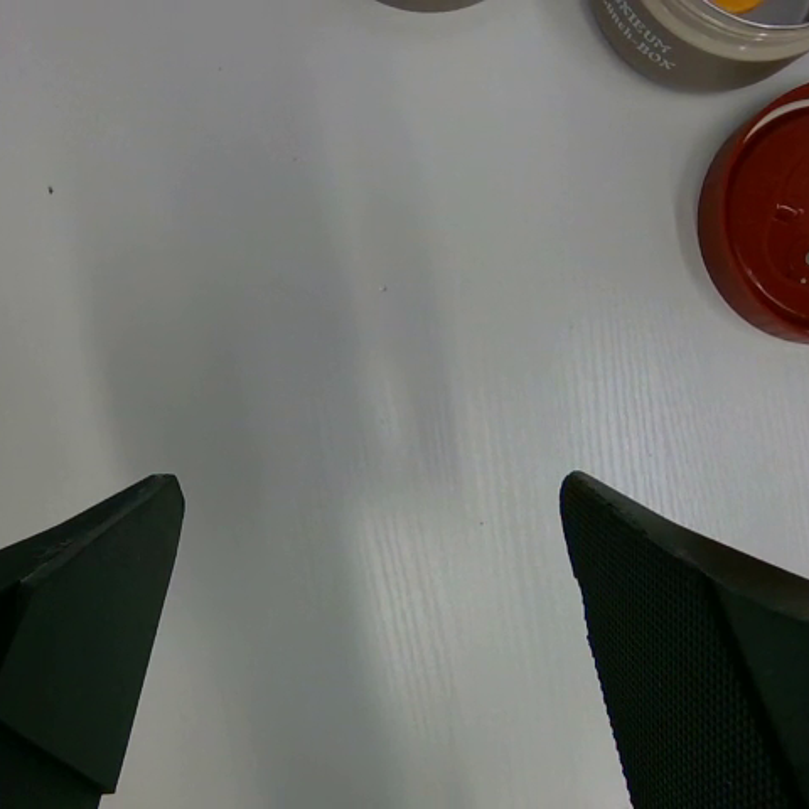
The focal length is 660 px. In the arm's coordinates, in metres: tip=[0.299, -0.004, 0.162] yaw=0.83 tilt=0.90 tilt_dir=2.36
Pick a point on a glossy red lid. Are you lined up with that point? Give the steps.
Glossy red lid: at (806, 209)
Where the gripper would land, going straight down: (354, 457)
Offset right in the picture ≈ 0.207 m
Offset up in the picture ≈ 0.111 m
Picture right, in the arm's axes = (cos(yaw), sin(yaw)) = (cos(0.83), sin(0.83)) = (0.675, 0.738)
Picture up, in the arm's axes = (-sin(yaw), cos(yaw)) = (-0.738, 0.675)
Move = offset right × picture right + offset up × picture up = 0.207 × (0.675, 0.738) + 0.111 × (-0.738, 0.675) = (0.058, 0.228) m
New position = tip + move = (0.299, -0.004) + (0.058, 0.228) = (0.357, 0.224) m
Length of the move = √(0.058² + 0.228²) = 0.235 m
Lined up (within 0.02 m)? 0.235 ≥ 0.02, so no
